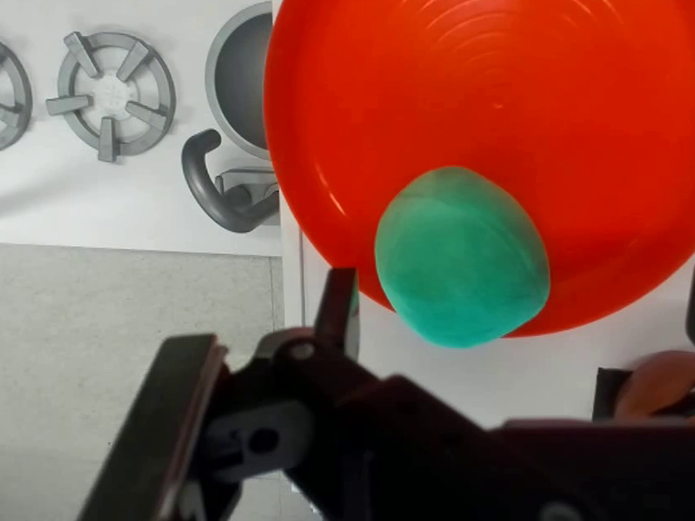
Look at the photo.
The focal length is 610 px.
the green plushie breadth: 56mm
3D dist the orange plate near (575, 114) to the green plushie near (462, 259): 85mm
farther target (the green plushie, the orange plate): The orange plate
